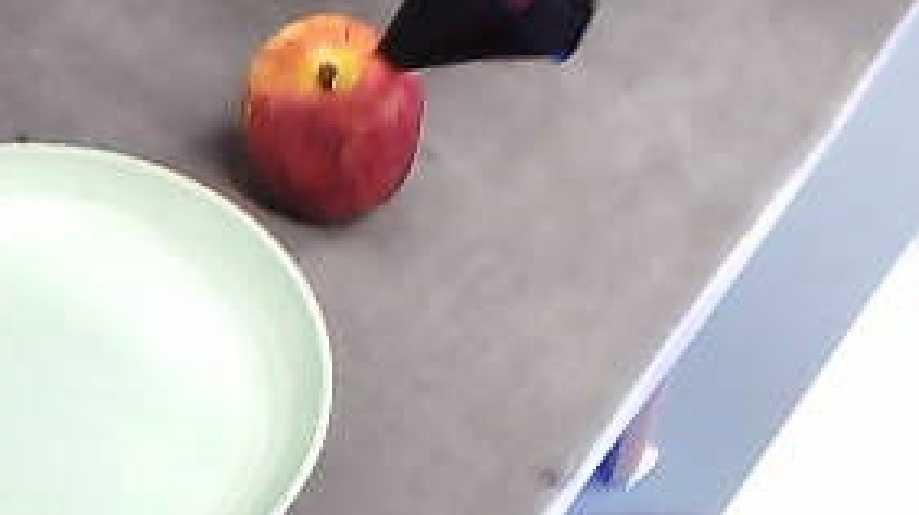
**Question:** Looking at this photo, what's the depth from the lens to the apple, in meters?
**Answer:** 0.548 metres, roughly.

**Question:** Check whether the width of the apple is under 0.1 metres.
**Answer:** yes

